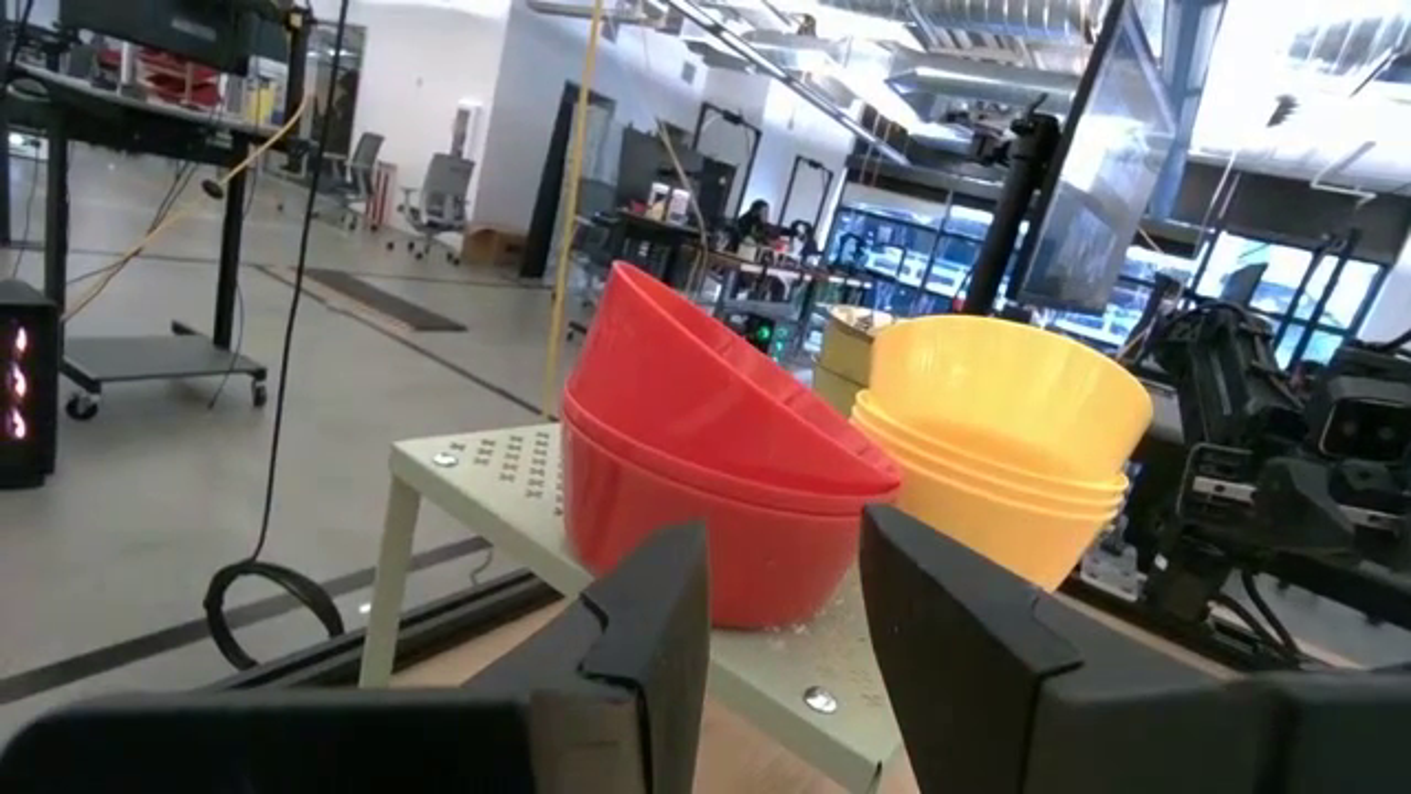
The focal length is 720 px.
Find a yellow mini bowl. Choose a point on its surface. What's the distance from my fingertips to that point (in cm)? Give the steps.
Where the fingertips would meet: at (777, 530), depth ≈ 11.0 cm
Yellow mini bowl: at (982, 373), depth ≈ 27.2 cm
Ahead = object depth - fingertip depth = 27.2 - 11.0 = 16.2 cm
Right of the fingertips ≈ 9.3 cm
Down from the fingertips ≈ -3.1 cm
Straight-line distance = sqrt(ahead^2 + right^2 + down^2) = sqrt(16.2^2 + 9.3^2 + (-3.1)^2) = 18.9 cm
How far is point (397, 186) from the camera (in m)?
5.446
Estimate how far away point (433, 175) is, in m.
5.403
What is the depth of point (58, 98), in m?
1.885
